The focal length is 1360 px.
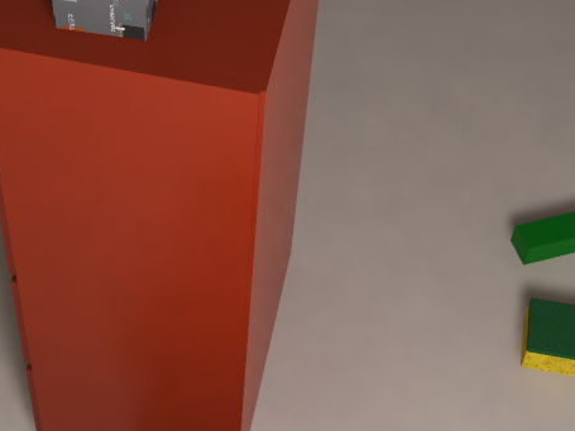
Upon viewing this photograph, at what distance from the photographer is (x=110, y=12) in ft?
2.876

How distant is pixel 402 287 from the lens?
4.871 feet

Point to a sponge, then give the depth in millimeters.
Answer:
(574,340), 1413 millimeters

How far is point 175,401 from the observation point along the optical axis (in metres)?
1.206

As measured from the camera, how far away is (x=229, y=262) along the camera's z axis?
3.356 ft

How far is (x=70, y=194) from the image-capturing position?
0.993 m

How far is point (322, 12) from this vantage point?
1734mm

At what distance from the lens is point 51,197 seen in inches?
39.39

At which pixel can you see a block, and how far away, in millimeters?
(557, 235), 1503 millimeters

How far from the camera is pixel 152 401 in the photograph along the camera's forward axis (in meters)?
1.214
